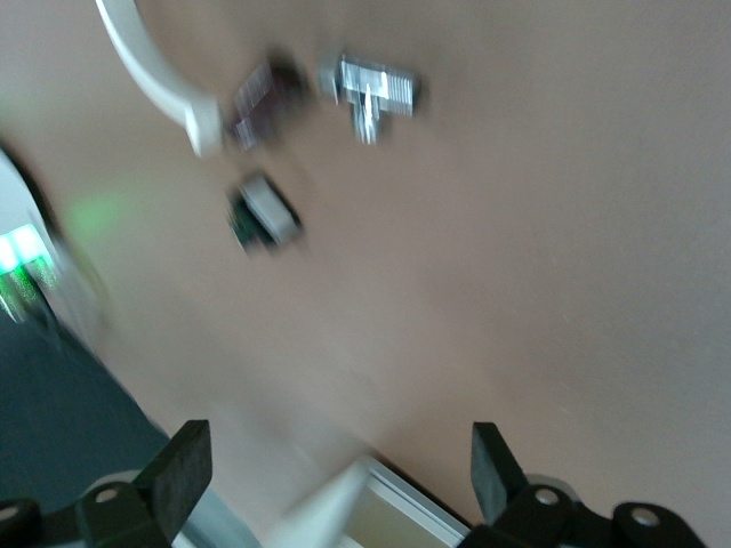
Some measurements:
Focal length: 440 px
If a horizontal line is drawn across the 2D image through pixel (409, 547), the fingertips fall above it.
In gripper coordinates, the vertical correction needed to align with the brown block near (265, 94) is 16 centimetres up.
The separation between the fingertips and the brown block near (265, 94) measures 21 centimetres.
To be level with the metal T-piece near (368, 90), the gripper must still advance 9 centimetres.
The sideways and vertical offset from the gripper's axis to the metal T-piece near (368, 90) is 1 centimetre right and 16 centimetres up.
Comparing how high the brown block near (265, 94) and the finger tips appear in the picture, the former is higher.
